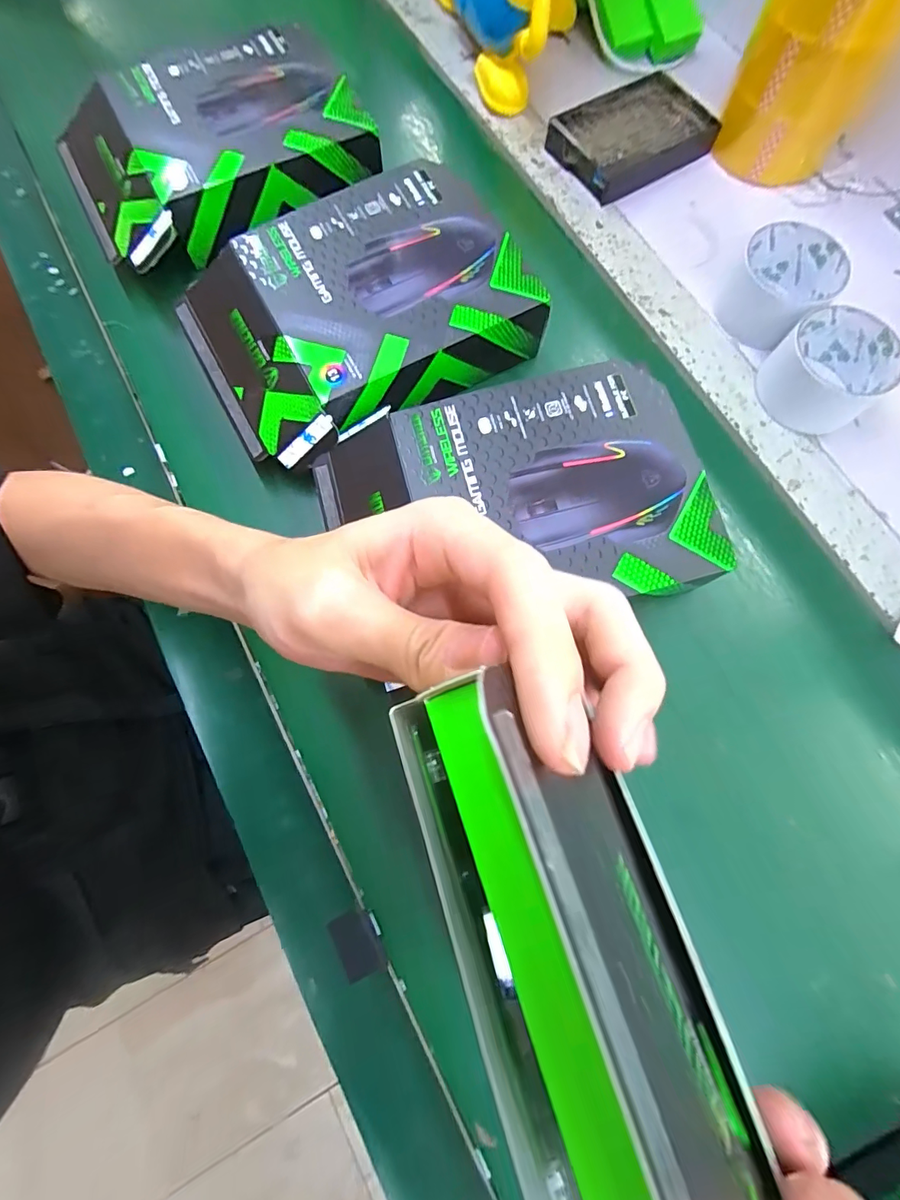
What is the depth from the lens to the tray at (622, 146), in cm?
43.0
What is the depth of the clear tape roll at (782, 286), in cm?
37.4
